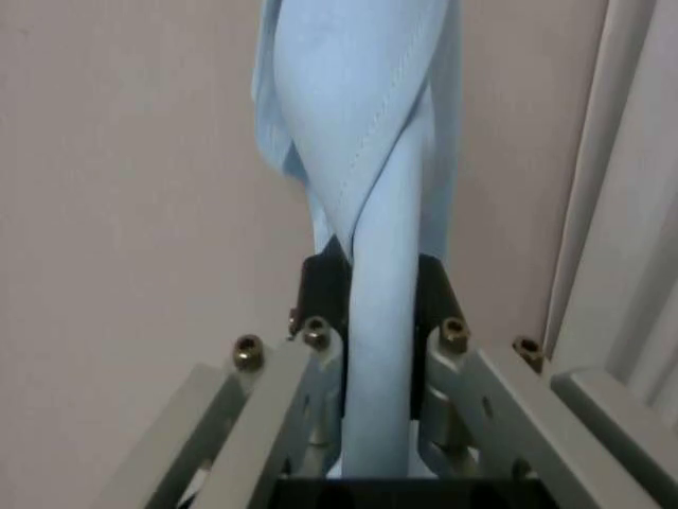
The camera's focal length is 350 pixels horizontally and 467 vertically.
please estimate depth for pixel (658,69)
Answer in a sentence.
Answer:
It's roughly 394 millimetres from the lens.
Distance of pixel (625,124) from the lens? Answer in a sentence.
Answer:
It's roughly 434 millimetres from the lens.
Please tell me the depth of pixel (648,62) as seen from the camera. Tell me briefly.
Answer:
398 millimetres.
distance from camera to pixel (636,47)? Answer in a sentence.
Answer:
I'd estimate 405 millimetres.
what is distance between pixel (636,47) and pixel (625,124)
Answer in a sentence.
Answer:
It's about 68 millimetres.
